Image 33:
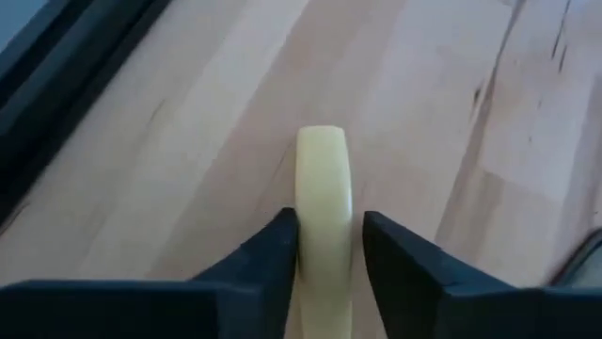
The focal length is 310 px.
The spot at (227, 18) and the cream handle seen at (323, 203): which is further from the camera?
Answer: the spot at (227, 18)
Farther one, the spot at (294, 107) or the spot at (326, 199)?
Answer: the spot at (294, 107)
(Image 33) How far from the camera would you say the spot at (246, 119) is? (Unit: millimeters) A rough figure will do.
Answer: 128 mm
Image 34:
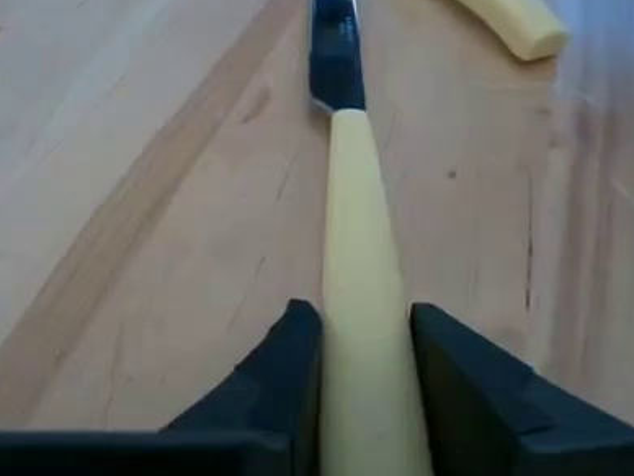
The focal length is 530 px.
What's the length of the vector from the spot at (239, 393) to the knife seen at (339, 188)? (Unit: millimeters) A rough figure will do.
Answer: 50 mm
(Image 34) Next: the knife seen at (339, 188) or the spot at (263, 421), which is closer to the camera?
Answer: the spot at (263, 421)
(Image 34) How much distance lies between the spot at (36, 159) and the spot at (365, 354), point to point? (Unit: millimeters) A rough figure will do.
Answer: 83 mm
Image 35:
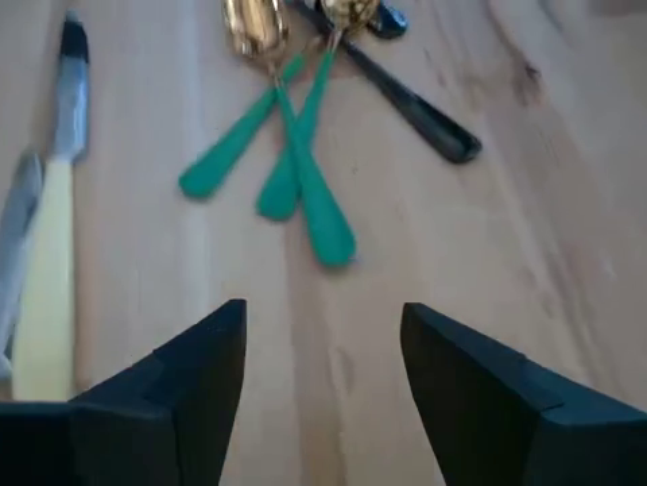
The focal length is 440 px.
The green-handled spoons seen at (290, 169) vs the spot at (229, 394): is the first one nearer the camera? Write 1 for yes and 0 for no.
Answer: 0
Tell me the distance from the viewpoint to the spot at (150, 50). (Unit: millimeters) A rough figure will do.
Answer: 244 mm
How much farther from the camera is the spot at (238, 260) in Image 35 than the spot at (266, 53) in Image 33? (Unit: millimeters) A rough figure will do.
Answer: 54 mm
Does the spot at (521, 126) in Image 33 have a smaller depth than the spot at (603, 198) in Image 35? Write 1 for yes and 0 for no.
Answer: 1
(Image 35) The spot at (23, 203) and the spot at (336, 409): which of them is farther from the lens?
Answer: the spot at (23, 203)
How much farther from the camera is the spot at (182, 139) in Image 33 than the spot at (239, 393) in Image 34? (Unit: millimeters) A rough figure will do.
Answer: 57 mm
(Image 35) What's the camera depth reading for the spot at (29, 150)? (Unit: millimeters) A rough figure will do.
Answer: 210 mm
